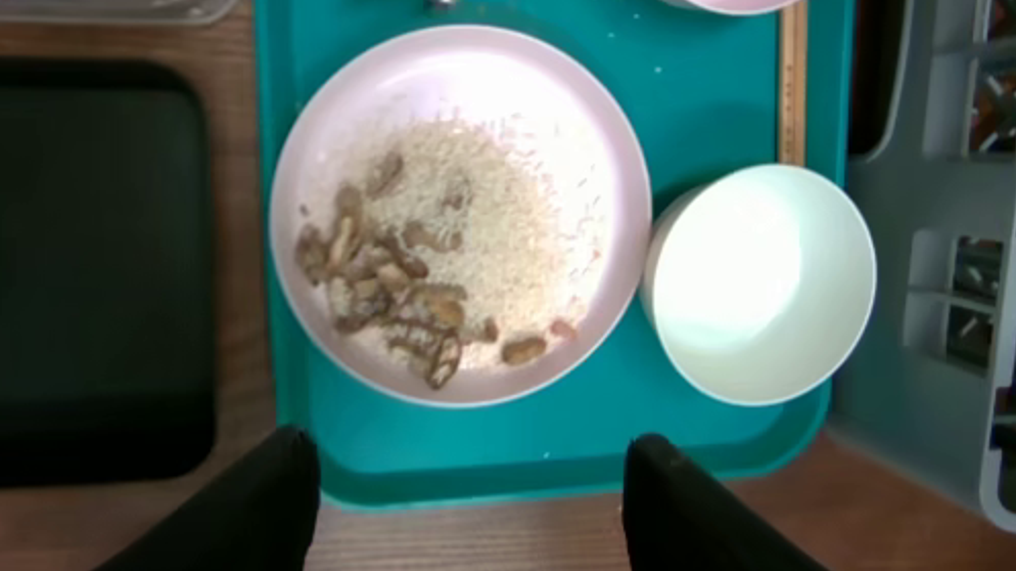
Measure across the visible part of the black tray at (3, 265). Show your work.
Physical span ≈ 20.6 cm
Edge pixels: (17, 62), (17, 484)
Span in pixels = 484 - 62 = 422 px
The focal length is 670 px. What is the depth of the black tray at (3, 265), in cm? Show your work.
Depth = focal length * physical span / span in pixels = 670 * 20.6 / 422 = 32.7 cm
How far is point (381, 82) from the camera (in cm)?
31.1
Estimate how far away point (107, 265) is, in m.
0.321
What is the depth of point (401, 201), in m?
0.321
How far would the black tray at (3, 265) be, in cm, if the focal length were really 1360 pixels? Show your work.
Depth = focal length * physical span / span in pixels = 1360 * 20.6 / 422 = 66.4 cm
